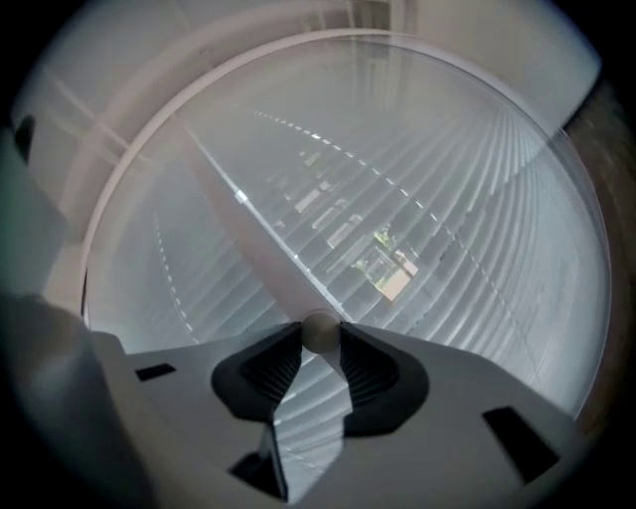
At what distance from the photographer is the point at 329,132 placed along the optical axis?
0.206 metres

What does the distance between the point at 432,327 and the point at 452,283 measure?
0.054 m

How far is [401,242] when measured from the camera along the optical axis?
15.3 cm

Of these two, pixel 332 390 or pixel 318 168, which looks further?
pixel 318 168

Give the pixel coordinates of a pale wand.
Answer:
(248,230)

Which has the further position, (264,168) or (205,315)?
(264,168)

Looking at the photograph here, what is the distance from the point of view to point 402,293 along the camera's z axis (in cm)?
14.1

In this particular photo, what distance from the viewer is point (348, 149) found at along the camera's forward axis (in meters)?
0.192

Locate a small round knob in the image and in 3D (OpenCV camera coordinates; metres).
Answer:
[321,331], at (0.002, 0.060, 0.107)

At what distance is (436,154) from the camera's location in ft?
0.561

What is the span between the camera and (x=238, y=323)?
15.6 centimetres

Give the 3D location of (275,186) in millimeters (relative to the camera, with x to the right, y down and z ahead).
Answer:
(-59, -91, 194)

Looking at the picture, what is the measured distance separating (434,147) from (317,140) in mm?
189

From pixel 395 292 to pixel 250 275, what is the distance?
0.527 feet

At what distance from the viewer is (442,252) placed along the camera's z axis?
143mm

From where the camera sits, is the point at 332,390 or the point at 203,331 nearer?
the point at 332,390

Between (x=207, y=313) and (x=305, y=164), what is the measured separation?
24.7cm

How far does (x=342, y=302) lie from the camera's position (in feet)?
0.483

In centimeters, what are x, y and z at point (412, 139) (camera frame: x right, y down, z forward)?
(15.0, -17.9, 18.2)
